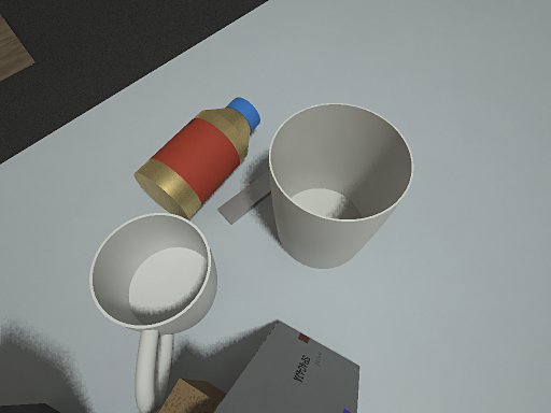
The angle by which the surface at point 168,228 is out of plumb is 2°.
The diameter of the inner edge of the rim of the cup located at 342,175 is 8 centimetres.
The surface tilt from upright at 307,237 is 3°.
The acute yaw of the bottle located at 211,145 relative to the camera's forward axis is 35°.
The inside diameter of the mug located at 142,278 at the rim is 7 centimetres.
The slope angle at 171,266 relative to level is 0°.
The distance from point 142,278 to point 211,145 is 11 centimetres.
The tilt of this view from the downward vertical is 28°.
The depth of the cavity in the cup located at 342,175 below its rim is 9 centimetres.
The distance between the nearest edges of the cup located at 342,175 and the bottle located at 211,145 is 4 centimetres.
